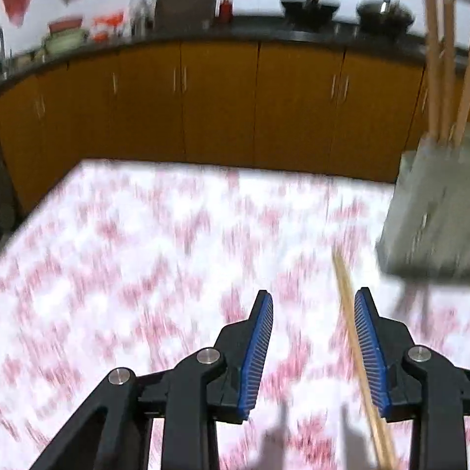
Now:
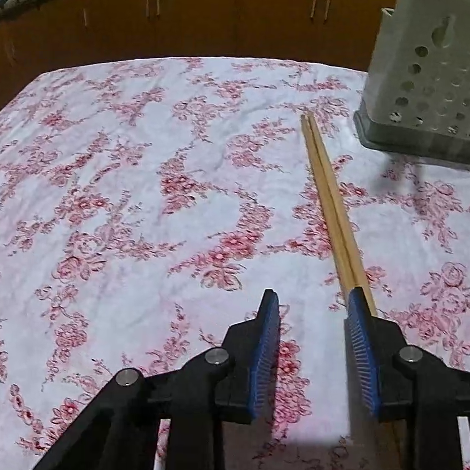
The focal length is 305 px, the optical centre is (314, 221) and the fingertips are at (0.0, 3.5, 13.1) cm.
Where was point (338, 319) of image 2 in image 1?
[360, 424]
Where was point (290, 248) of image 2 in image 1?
[327, 375]
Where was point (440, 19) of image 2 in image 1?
[448, 181]
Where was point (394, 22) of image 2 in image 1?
[410, 183]
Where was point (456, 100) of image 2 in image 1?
[461, 235]
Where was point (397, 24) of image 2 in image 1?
[412, 187]
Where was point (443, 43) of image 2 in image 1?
[451, 195]
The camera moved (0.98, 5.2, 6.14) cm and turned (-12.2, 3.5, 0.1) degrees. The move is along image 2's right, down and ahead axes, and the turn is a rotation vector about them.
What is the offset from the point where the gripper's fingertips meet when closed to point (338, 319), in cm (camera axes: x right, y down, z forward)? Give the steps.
In image 1: (360, 424)
Lens distortion: too large to triangulate
Depth ≈ 14.0 cm
Right of the camera ≈ 1.2 cm
Down from the camera ≈ 4.7 cm
Offset = (right, down, depth) - fingertips = (1.2, 4.7, 14.0) - (0.0, 3.5, 13.1) = (1.2, 1.2, 0.9) cm
Would closing now pinch that exact spot? maybe
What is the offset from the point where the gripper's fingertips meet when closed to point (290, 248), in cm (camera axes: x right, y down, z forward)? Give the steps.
In image 1: (327, 375)
Lens distortion: too large to triangulate
Depth ≈ 16.3 cm
Right of the camera = (x - centre x) * depth / focal length = (290 - 314) * 16.3 / 305 = -1.3 cm
Down from the camera = (y - centre y) * depth / focal length = (248 - 221) * 16.3 / 305 = 1.4 cm
Offset = (right, down, depth) - fingertips = (-1.3, 1.4, 16.3) - (0.0, 3.5, 13.1) = (-1.3, -2.1, 3.2) cm
Would closing now pinch that exact spot? no
